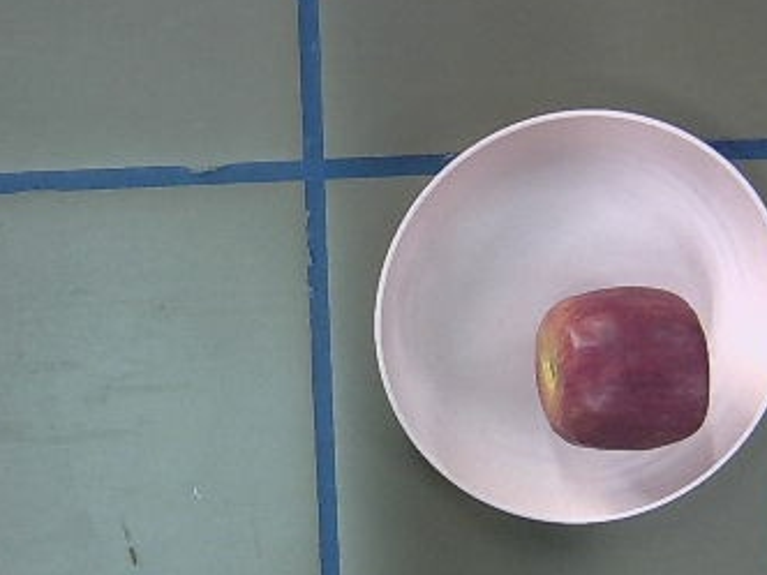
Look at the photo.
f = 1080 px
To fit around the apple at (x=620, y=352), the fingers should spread 7.3 cm.
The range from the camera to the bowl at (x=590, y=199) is 51.9 cm.
